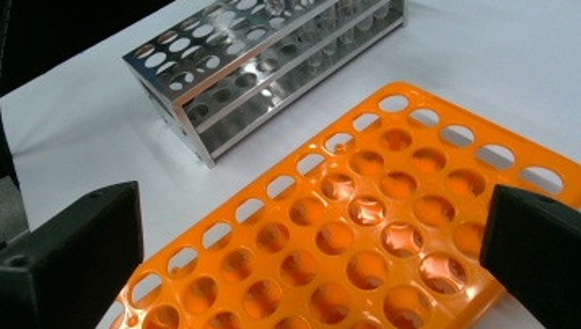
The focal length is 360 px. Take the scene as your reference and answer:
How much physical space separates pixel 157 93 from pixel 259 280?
0.551 ft

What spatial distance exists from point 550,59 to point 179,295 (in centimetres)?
31.9

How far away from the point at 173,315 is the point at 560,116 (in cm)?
27.7

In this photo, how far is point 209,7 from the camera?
31.8 cm

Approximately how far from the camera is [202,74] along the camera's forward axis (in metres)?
0.252

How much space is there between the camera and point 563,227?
0.217ft

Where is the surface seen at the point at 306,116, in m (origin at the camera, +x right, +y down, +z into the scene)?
(0.014, -0.041, 0.306)

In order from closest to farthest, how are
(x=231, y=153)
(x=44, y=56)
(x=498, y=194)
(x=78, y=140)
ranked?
(x=498, y=194) → (x=231, y=153) → (x=78, y=140) → (x=44, y=56)

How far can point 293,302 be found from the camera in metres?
0.158

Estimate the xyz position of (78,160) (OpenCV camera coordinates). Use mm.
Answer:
(-210, -4, 340)

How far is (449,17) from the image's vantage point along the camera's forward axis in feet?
1.156

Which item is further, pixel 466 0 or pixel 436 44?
pixel 466 0

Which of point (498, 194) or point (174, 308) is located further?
point (174, 308)

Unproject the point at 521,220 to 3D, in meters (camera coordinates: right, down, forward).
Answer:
(0.048, 0.012, 0.075)

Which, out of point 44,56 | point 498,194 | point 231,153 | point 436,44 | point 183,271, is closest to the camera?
point 498,194

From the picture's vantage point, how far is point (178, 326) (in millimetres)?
168

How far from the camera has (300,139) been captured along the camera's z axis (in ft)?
0.954

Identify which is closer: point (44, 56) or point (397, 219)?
point (397, 219)

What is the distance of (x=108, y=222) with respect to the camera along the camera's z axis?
7.7 centimetres

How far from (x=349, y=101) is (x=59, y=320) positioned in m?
0.274

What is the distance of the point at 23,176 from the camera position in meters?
0.344

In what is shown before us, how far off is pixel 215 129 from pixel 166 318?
15.7 centimetres

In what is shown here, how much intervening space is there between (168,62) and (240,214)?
136mm
